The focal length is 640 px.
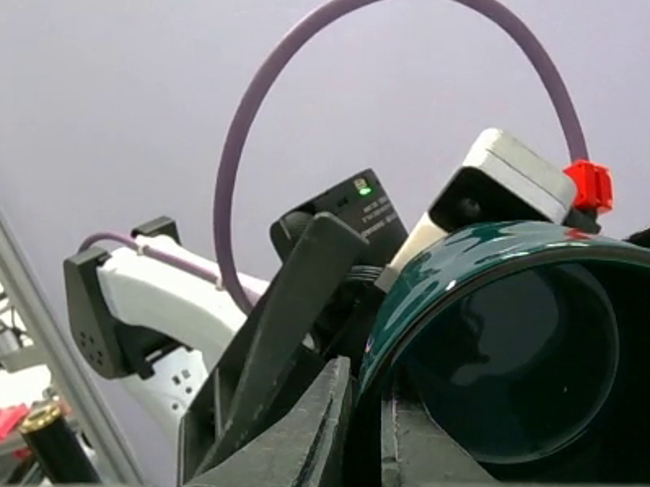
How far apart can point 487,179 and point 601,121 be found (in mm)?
646

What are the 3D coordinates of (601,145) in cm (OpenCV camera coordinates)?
(35.1, -12.4, 79.2)

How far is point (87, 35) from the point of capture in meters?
0.780

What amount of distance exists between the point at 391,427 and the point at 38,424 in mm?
1011

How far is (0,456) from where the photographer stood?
1398 millimetres

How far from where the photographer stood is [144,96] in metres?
0.796

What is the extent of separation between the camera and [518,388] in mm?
191

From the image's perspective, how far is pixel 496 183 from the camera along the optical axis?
221 mm

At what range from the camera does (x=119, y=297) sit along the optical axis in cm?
50.6

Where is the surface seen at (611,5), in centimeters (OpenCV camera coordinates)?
(33.9, -28.2, 74.8)

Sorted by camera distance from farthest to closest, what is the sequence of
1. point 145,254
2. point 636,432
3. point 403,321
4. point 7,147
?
1. point 7,147
2. point 145,254
3. point 636,432
4. point 403,321

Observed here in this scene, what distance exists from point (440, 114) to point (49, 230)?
1.674ft

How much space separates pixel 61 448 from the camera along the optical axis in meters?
0.986

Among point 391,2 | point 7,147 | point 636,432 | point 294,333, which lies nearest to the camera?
point 636,432

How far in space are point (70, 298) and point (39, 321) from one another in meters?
0.349

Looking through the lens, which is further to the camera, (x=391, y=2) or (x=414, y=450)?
(x=391, y=2)

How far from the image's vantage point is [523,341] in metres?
0.189

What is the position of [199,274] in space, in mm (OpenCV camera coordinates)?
(-90, 23, 476)

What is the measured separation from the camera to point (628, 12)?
0.749m

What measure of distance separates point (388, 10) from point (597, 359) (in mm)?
651

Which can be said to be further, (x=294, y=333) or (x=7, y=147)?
(x=7, y=147)

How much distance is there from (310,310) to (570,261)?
0.393 feet

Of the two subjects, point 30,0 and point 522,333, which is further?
point 30,0
